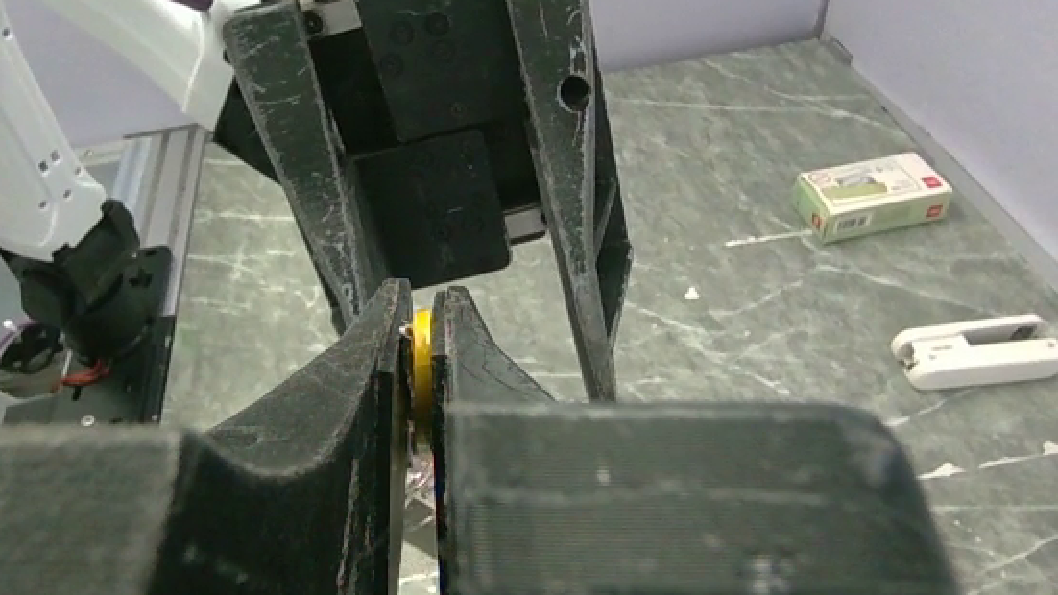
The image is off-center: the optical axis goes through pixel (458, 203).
In the camera's frame, with x right, y down, z forward, what is the (x, y, z) position of the white clip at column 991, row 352 in centimeters? Answer: (37.1, 10.3, 52.0)
